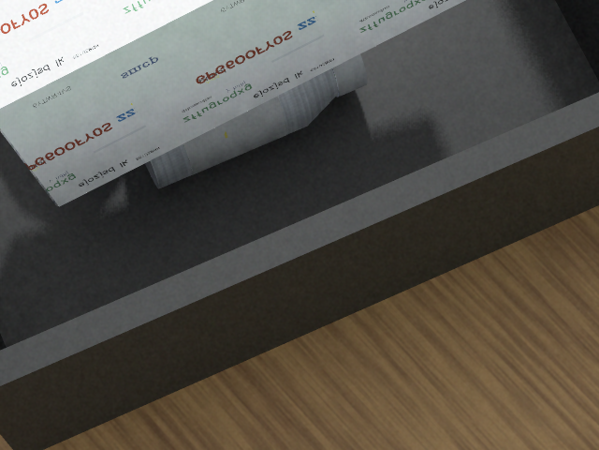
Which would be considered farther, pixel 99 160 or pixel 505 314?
pixel 505 314

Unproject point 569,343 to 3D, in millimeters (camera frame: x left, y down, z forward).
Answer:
(-112, 49, 738)

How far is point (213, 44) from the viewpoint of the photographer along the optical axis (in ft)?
2.097

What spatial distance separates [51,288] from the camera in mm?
741

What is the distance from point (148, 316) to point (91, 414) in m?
0.102

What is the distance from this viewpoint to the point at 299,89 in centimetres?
72.6

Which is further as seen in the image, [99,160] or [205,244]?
[205,244]

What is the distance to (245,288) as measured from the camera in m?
0.631

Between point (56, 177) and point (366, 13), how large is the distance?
0.130 m

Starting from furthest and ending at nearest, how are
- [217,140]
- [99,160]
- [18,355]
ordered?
[217,140], [99,160], [18,355]

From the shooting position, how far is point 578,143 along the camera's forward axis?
648mm

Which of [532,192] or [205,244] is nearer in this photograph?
[532,192]

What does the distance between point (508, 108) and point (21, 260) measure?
0.713 feet

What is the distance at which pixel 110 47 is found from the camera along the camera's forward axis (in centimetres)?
62.1

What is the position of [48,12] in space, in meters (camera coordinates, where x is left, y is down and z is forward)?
(0.090, -0.076, 0.635)

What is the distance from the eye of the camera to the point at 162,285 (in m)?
0.620

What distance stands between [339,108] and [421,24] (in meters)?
0.053

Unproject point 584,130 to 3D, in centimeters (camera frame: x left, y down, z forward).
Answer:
(-10.2, -3.4, 63.8)

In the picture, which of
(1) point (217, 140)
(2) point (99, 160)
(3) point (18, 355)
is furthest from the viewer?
(1) point (217, 140)

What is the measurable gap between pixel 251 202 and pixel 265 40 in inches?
4.66

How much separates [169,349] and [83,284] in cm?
9.1

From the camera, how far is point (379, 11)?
2.173 ft

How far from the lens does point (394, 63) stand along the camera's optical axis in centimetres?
77.1
